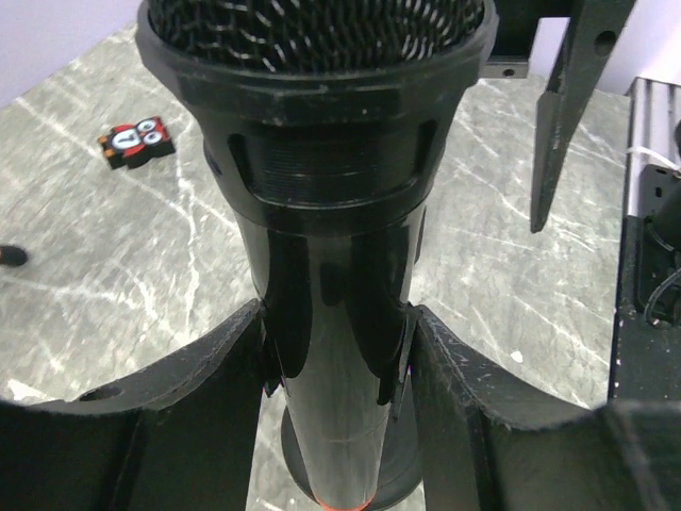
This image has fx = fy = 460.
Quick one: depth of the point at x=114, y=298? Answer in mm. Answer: around 403 mm
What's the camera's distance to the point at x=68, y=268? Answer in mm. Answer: around 422 mm
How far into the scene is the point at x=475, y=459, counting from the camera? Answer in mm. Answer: around 60 mm
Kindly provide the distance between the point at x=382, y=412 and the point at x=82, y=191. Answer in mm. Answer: around 452 mm
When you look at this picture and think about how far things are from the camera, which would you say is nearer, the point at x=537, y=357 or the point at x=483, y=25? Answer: the point at x=483, y=25
